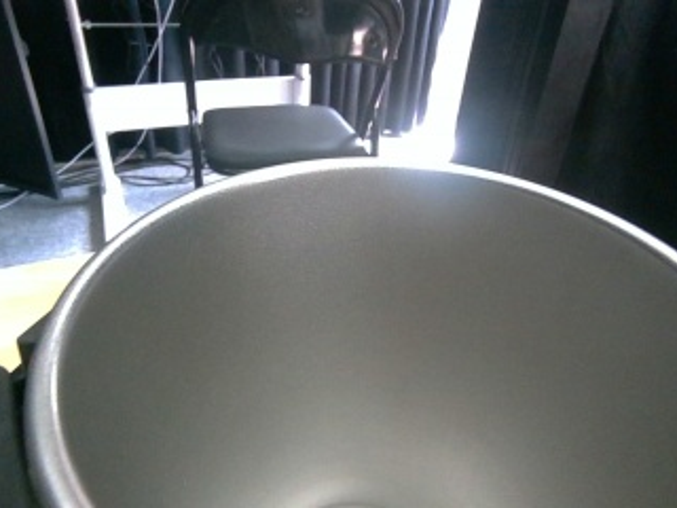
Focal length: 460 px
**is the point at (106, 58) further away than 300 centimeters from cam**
no

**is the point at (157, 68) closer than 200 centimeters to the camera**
yes

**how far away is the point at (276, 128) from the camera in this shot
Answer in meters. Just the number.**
1.110

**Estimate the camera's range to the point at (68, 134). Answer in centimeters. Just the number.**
173.1

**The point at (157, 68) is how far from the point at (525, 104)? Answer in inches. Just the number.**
50.9

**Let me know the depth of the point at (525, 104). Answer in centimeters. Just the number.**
128.6

